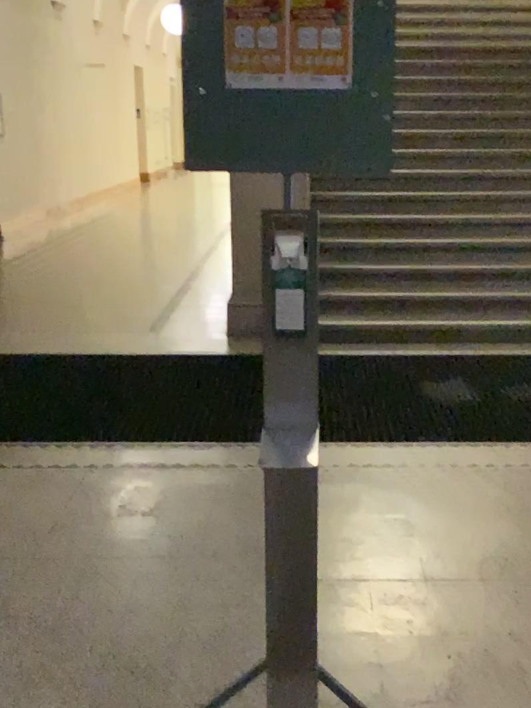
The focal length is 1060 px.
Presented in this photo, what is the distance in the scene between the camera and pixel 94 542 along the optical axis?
399 cm

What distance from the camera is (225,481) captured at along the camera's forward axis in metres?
4.63

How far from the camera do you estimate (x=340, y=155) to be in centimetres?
252

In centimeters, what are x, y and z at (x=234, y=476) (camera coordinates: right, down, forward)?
(-13, 54, 469)

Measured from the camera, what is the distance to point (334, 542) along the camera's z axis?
397 centimetres

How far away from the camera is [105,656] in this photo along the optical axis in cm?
313

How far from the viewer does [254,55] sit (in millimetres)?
2531

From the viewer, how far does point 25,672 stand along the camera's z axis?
120 inches

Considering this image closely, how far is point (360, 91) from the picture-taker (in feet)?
8.19

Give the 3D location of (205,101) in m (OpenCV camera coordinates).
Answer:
(-0.14, -0.60, 2.57)

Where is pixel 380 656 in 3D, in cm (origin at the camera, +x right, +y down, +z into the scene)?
(34, 90, 310)

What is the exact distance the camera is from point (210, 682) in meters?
2.98
